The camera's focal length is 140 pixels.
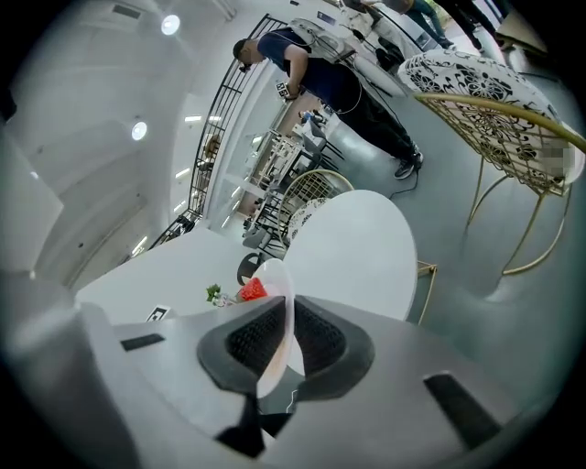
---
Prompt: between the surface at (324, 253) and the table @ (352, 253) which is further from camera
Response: surface at (324, 253)

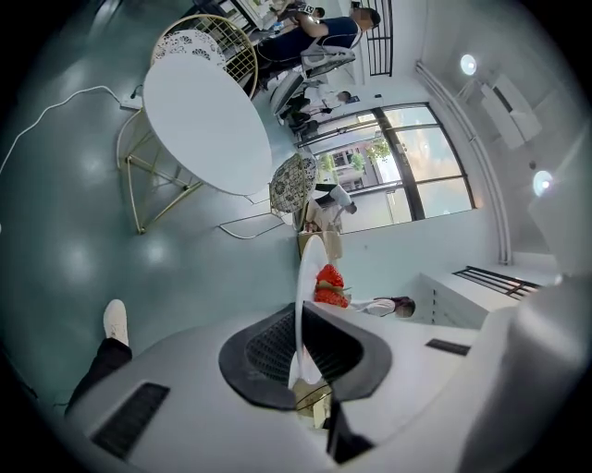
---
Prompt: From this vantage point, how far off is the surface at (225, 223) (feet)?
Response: 3

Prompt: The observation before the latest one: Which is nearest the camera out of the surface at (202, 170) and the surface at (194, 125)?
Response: surface at (194, 125)

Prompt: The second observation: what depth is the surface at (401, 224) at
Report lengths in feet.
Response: 8

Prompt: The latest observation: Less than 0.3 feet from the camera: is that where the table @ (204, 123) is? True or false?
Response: False

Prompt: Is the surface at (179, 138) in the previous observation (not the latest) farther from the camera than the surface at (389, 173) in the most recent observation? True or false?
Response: True

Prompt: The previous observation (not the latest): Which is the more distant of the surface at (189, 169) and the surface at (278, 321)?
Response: surface at (189, 169)

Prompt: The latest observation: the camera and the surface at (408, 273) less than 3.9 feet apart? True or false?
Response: False

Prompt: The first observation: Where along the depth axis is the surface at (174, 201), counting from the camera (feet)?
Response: 16

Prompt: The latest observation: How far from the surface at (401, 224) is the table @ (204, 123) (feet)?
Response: 11

